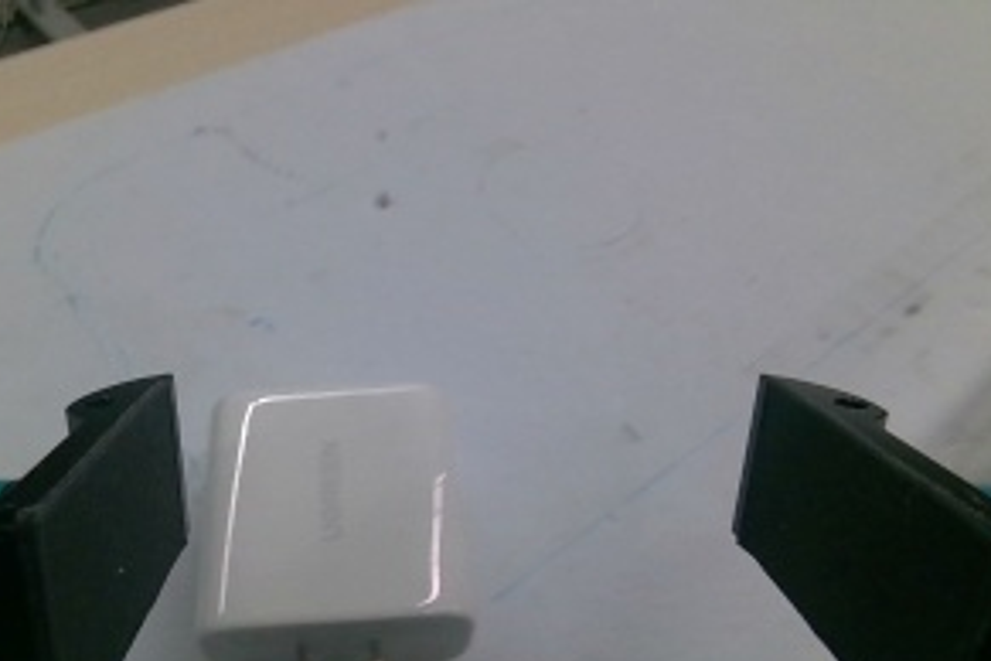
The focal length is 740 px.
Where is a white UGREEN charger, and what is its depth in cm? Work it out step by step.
Location: (332, 540)
Edges: (199, 570), (461, 558)
Apparent span = √((461 − 199)² + (570 − 558)²) = 262 px
Physical span ≈ 4.4 cm
Distance from the camera = focal length × physical span / apparent span = 740 × 4.4 / 262 = 12.4 cm
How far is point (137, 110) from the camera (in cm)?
24.7
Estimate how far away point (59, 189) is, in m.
0.22
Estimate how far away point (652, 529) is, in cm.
16.0
